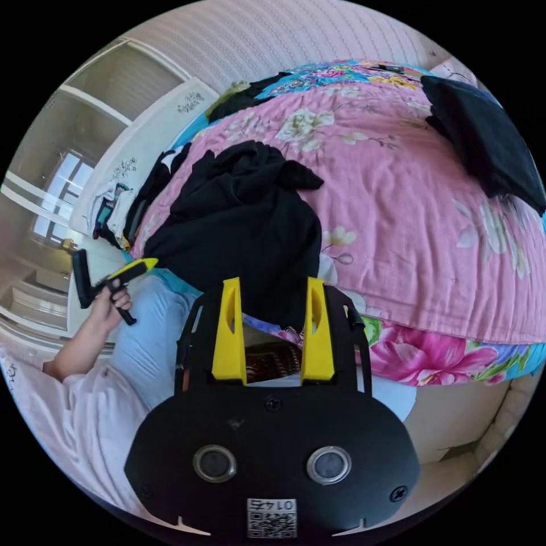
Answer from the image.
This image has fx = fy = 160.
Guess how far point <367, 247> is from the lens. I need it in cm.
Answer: 18.6 centimetres or so.
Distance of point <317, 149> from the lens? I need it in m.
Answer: Its depth is about 0.258 metres.
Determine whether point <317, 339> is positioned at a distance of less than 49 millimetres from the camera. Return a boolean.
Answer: false
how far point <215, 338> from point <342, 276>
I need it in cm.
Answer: About 17.4 centimetres, straight-line.
